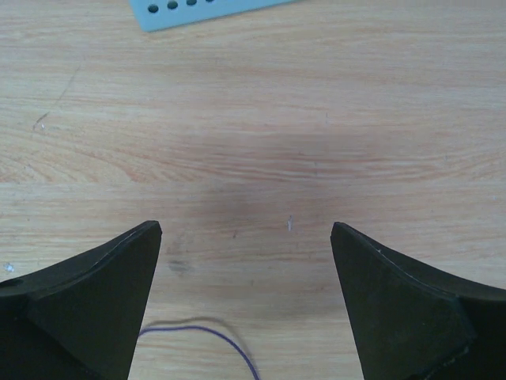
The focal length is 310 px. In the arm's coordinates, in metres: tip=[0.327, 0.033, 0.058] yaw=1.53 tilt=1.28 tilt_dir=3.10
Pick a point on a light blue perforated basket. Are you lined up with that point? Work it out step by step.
Light blue perforated basket: pixel (155, 15)
Going straight down, the gripper lands at: (247, 252)
Error right in the picture ≈ -0.072 m
Error up in the picture ≈ 0.178 m
Picture right, in the arm's axes = (cos(yaw), sin(yaw)) = (cos(1.53), sin(1.53)) = (0.041, 0.999)
Picture up, in the arm's axes = (-sin(yaw), cos(yaw)) = (-0.999, 0.041)
Move = error right × picture right + error up × picture up = -0.072 × (0.041, 0.999) + 0.178 × (-0.999, 0.041) = (-0.181, -0.065) m
Goal = tip + move = (0.327, 0.033) + (-0.181, -0.065) = (0.146, -0.032) m
Distance to move = √((-0.181)² + (-0.065)²) = 0.192 m
Lined up (within 0.02 m)? 0.192 ≥ 0.02, so no
